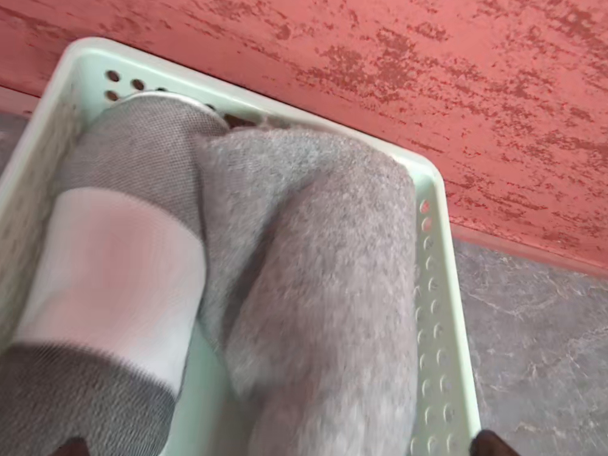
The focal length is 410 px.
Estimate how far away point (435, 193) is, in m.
0.29
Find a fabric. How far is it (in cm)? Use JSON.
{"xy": [307, 312], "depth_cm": 19.7}
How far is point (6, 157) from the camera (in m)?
0.27
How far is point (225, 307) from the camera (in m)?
0.23
